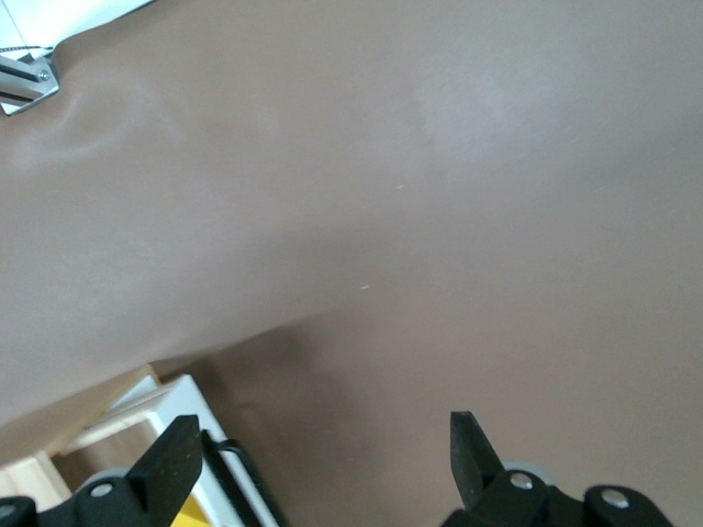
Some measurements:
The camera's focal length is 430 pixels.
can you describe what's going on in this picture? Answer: most of the view is a plain, smooth brownish-grey surface with some soft shine and shadow. the black gripper's fingers poke in along the bottom, and at the lower left there's a wooden and white box-like thing with a black handle and a bit of yellow. a piece of something white and metallic shows in the top left corner.
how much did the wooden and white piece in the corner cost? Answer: can't tell from the photo
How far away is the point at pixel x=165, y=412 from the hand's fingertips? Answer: 305mm.
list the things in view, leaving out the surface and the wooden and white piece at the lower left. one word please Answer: gripper
